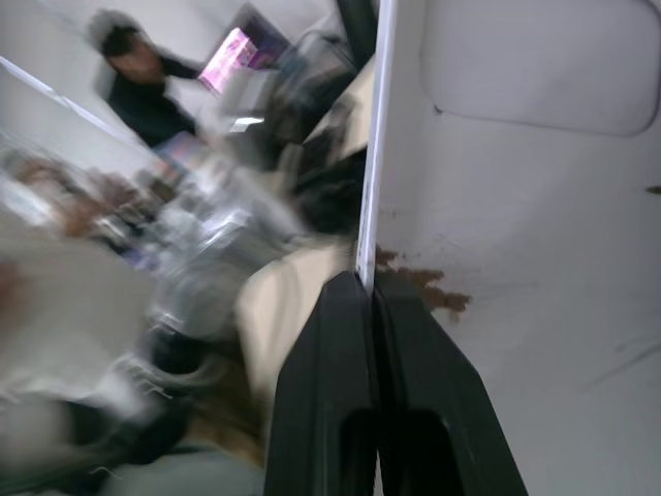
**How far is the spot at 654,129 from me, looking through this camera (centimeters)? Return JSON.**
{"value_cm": 14.1}

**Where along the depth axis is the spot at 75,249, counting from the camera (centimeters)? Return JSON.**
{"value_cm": 92.2}

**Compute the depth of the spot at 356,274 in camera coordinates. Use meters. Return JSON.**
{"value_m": 0.092}

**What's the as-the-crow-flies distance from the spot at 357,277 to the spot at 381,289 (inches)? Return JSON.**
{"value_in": 0.4}

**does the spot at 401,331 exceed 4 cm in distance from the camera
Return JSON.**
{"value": true}

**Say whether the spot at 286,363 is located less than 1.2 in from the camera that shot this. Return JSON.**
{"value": false}

